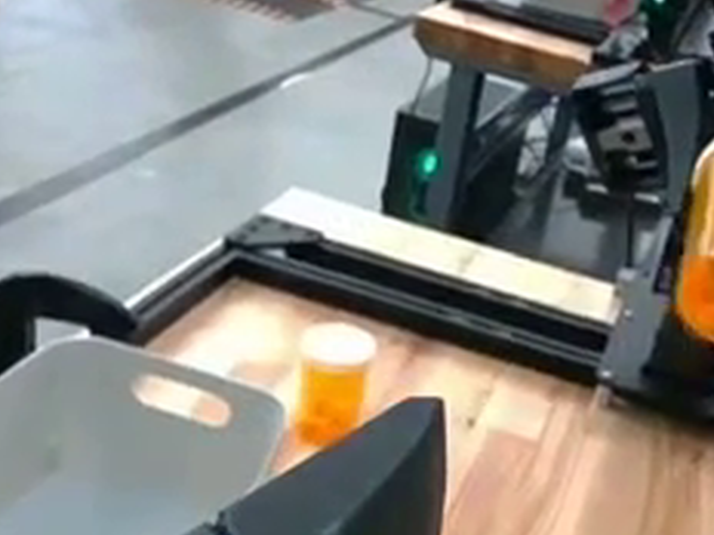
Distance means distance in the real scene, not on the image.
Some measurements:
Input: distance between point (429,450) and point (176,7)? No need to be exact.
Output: Approx. 183 in.
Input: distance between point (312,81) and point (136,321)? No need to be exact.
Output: Approx. 131 in.
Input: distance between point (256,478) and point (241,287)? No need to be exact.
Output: Approx. 12 in.
